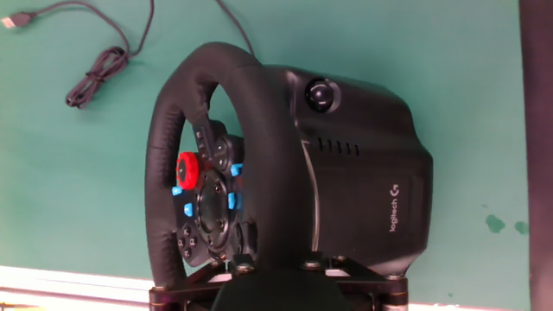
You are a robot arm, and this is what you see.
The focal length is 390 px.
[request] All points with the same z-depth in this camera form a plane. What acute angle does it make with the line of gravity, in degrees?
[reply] 78 deg
